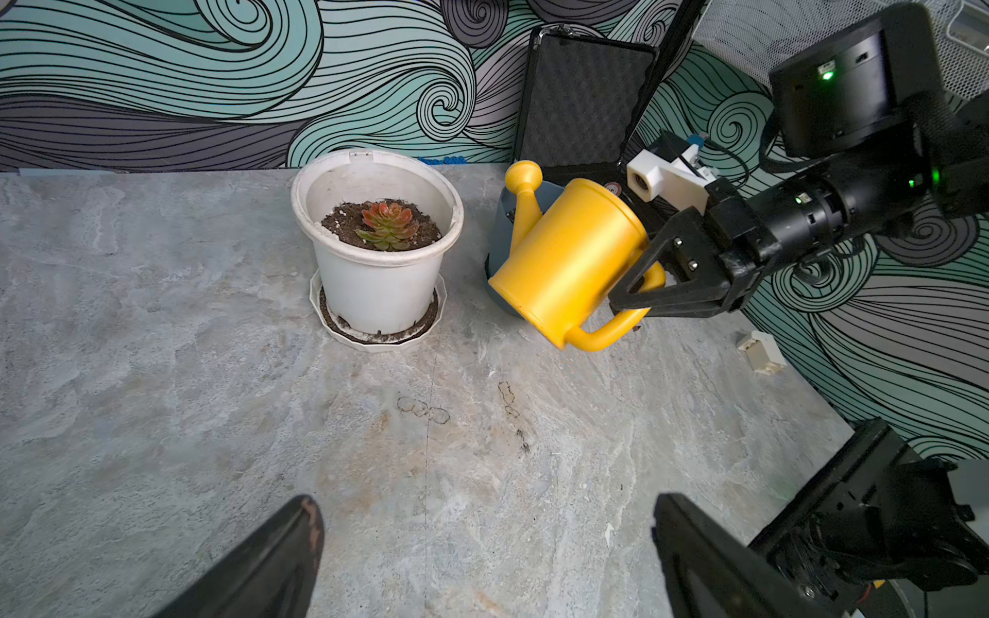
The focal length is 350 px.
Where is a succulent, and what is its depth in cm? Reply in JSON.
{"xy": [389, 222], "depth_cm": 37.3}
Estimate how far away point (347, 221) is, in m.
0.388
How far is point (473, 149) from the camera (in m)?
0.730
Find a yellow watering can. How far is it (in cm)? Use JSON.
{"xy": [578, 245], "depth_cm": 28.6}
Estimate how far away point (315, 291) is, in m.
0.425
